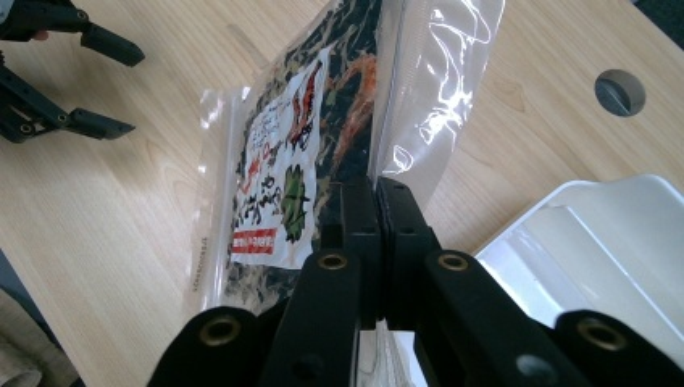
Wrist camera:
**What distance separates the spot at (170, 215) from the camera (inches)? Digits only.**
11.2

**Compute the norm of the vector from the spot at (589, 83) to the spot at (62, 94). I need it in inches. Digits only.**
18.8

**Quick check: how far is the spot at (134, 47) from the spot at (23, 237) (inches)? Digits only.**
6.9

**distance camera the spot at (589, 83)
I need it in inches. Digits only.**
13.0

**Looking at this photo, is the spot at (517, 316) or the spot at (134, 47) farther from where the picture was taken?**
spot at (134, 47)

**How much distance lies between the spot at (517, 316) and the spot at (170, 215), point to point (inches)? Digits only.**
11.2

